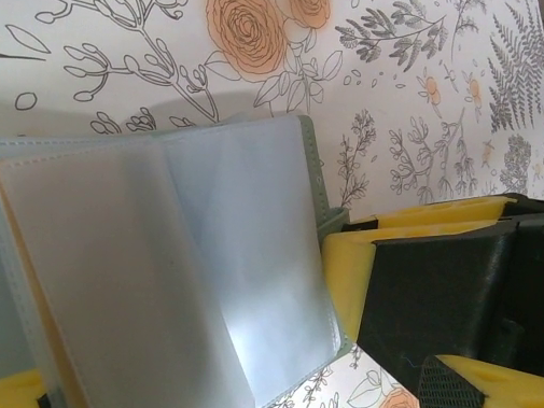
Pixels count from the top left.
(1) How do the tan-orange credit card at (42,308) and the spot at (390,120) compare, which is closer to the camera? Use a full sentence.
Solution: In this photo, of the tan-orange credit card at (42,308) and the spot at (390,120), the one closer to the camera is the tan-orange credit card at (42,308).
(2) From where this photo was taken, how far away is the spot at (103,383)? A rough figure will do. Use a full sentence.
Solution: From where the picture was taken, the spot at (103,383) is about 9 centimetres away.
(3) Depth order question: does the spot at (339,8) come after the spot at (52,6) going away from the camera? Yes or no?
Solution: Yes.
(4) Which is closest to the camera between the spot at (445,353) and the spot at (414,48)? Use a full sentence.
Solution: Out of the spot at (445,353) and the spot at (414,48), closest to the camera is the spot at (445,353).
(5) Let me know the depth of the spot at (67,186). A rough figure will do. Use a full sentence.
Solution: The camera is separated from the spot at (67,186) by 9 centimetres.
